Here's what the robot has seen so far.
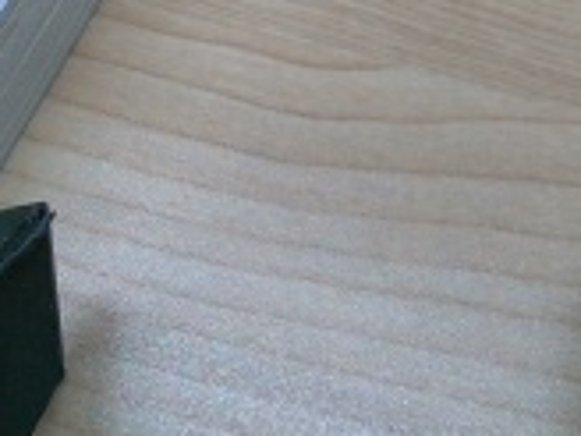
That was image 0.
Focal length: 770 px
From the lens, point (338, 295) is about 10.6 cm away.
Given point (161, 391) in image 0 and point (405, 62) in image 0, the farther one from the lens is point (405, 62) in image 0.
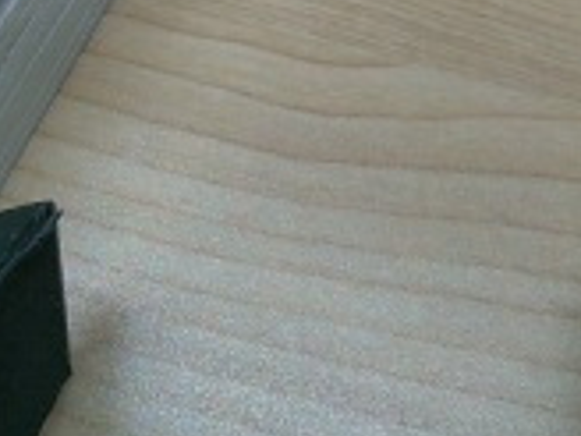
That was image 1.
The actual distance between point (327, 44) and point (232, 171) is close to 2.9 cm.
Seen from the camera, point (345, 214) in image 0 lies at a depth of 11.2 cm.
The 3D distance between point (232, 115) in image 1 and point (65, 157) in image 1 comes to 2.6 cm.
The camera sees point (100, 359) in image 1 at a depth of 10.3 cm.
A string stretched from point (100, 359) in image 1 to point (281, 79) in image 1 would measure 5.2 cm.
